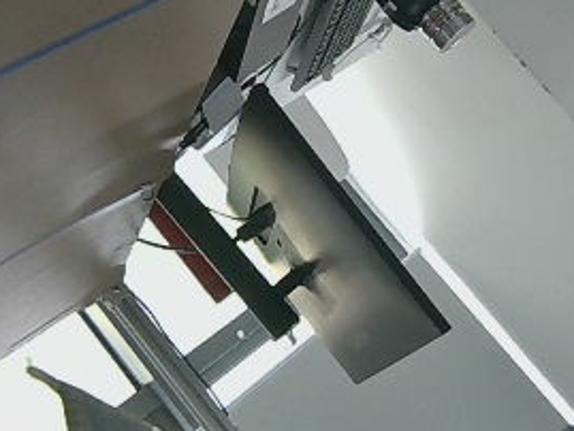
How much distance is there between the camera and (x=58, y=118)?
825 millimetres

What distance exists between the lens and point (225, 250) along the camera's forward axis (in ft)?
4.011

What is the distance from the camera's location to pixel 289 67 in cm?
149.6

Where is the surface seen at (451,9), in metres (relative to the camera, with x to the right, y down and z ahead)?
(0.167, -0.209, 0.995)

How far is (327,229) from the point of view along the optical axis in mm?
1061

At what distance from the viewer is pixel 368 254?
1.010 m

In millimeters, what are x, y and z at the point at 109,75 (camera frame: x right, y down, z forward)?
(-147, -116, 824)

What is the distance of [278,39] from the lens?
117.5 cm

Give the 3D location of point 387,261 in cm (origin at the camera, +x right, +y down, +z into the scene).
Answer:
(9.9, 4.5, 98.4)

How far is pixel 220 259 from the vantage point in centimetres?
121.8

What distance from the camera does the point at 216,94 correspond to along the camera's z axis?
3.969 feet

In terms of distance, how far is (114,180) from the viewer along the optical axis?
1071 mm
